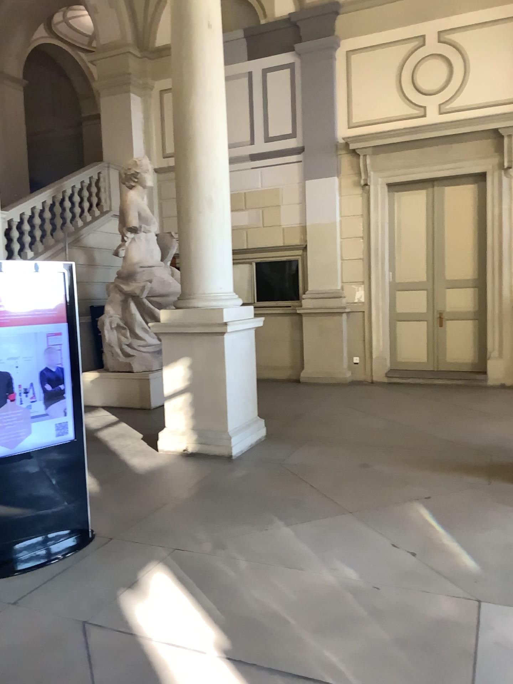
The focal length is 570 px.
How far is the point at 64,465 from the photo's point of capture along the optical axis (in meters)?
3.59

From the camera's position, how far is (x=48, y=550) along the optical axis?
11.0ft

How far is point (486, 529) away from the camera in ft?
11.9

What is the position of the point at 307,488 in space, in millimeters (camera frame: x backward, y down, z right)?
(-4488, 1223, 411)

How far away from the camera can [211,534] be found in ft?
12.1

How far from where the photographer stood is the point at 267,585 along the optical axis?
3021mm

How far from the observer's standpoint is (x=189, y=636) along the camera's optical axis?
8.55 ft

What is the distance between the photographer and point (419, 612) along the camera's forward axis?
2721mm

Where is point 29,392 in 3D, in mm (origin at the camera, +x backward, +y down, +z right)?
(-3535, 363, -1409)

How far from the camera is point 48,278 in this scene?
3537 mm

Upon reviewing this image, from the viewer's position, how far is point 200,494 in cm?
443

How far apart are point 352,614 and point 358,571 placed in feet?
1.36

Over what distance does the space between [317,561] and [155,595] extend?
94cm

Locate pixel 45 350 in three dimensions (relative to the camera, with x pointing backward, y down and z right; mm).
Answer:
(-3576, 98, -1324)

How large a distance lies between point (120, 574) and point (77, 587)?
238mm
